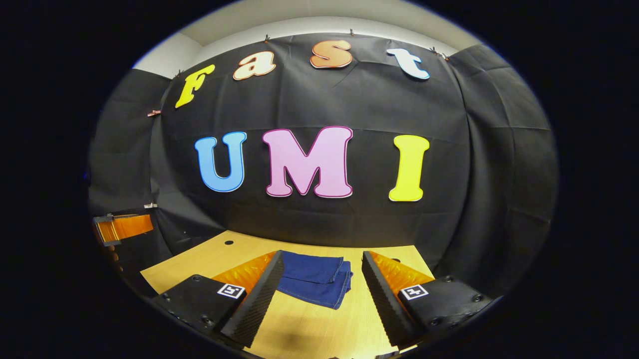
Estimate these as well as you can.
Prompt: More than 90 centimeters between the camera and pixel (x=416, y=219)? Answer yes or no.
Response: no

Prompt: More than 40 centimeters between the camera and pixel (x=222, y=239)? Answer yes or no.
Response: yes

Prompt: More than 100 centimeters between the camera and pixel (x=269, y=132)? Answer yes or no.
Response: no

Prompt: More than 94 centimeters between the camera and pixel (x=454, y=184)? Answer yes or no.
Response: no

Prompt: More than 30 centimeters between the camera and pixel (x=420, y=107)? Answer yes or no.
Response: yes

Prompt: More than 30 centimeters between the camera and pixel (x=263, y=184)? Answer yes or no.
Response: yes

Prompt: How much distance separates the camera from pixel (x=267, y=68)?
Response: 51.0 centimeters

